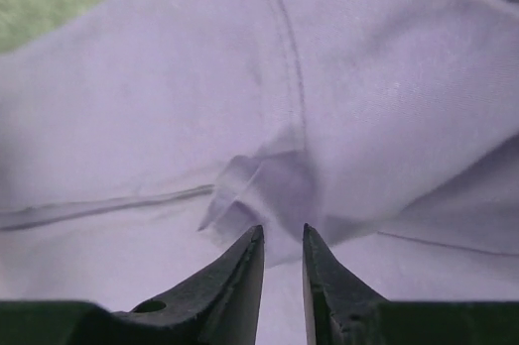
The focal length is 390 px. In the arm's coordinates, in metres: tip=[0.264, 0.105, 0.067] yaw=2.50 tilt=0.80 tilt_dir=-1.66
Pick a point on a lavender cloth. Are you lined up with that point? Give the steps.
Lavender cloth: pixel (405, 103)
Where the gripper would land if lowered straight down: (323, 212)
Offset right in the image ≈ 0.034 m
Offset up in the image ≈ 0.050 m
Image right, in the arm's axes = (cos(yaw), sin(yaw)) = (cos(2.50), sin(2.50)) = (-0.801, 0.598)
Image up, in the arm's axes = (-sin(yaw), cos(yaw)) = (-0.598, -0.801)
Move = offset right × image right + offset up × image up = 0.034 × (-0.801, 0.598) + 0.050 × (-0.598, -0.801) = (-0.057, -0.020) m
Goal = tip + move = (0.264, 0.105) + (-0.057, -0.020) = (0.207, 0.085) m
Length of the move = √((-0.057)² + (-0.020)²) = 0.060 m
Lined up (within 0.02 m)? 0.060 ≥ 0.02, so no
